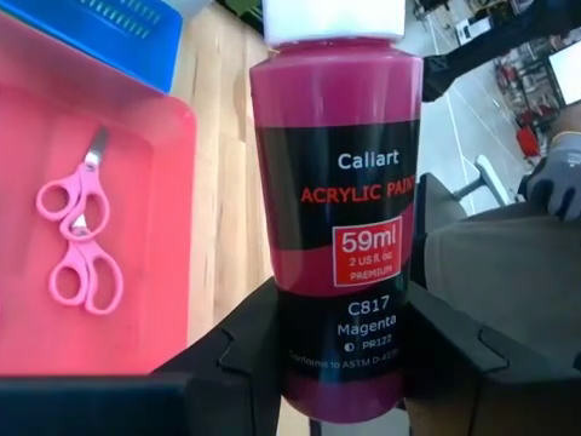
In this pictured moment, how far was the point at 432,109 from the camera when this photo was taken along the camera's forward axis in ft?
12.57

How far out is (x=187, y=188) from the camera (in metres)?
0.37

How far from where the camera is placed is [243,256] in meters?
0.47

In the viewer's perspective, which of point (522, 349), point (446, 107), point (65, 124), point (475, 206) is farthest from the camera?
point (446, 107)

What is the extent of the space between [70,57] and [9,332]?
22.3 cm

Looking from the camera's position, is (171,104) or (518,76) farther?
(518,76)

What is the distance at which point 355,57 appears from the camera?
6.3 centimetres

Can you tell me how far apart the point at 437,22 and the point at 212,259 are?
498.2 centimetres

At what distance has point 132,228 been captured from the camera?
383 millimetres

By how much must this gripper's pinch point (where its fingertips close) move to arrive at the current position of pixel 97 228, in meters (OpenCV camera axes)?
(-0.185, -0.011, 0.244)

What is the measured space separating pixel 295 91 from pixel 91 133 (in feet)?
1.23

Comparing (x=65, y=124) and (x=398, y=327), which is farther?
(x=65, y=124)

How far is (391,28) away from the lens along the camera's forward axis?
0.07 meters

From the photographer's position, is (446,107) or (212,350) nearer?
(212,350)

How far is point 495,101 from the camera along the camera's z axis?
17.829 feet

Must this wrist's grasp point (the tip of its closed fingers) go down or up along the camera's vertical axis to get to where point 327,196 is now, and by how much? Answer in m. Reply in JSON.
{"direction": "up", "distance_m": 0.024}

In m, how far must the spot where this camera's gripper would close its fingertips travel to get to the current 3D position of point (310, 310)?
0.03

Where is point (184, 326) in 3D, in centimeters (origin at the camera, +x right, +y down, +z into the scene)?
(-8.6, 8.8, 32.0)

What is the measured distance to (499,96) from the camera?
18.288ft

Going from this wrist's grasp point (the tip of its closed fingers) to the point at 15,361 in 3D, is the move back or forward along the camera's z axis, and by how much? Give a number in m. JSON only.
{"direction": "forward", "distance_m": 0.176}

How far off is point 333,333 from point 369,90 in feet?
0.15

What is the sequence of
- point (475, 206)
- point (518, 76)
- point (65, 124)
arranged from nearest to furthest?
point (65, 124)
point (475, 206)
point (518, 76)

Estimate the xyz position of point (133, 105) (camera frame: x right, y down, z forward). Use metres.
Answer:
(-0.156, -0.111, 0.394)

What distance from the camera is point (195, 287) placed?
0.41 m

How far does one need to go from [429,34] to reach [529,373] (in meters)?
4.73

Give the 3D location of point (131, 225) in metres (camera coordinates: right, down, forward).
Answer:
(-0.154, 0.008, 0.383)

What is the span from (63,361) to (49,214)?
116mm
